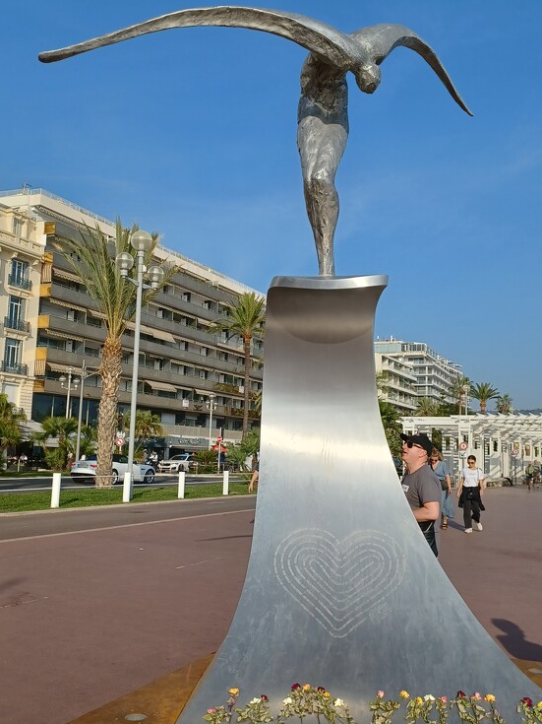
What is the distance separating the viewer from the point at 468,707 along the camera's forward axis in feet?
11.0

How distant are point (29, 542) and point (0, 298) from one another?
119 feet

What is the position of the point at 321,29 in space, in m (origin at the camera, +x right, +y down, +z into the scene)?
(0.31, -2.05, 4.38)

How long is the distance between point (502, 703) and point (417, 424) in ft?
113

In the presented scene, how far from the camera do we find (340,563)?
3979 mm

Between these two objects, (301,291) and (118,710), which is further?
(301,291)

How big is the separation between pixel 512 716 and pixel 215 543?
366 inches

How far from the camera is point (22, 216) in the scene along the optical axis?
4629cm

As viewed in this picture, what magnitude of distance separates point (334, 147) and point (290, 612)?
305cm

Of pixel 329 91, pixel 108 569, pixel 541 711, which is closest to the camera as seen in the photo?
pixel 541 711

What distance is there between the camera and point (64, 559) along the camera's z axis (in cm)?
999

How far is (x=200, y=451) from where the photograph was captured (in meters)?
60.1

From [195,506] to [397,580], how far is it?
16.7 metres

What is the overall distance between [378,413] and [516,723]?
1872mm

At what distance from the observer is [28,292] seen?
4689 cm

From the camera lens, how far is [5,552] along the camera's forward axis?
10.5m

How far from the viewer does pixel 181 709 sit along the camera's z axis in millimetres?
3635

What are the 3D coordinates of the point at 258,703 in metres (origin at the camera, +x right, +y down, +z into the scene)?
(-0.06, 1.68, 3.43)

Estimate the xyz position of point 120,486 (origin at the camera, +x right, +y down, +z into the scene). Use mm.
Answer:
(-5774, 4777, 27247)

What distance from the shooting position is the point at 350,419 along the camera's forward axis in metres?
4.35

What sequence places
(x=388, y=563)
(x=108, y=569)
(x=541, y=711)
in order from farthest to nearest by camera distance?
(x=108, y=569)
(x=388, y=563)
(x=541, y=711)

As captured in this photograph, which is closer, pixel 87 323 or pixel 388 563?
pixel 388 563
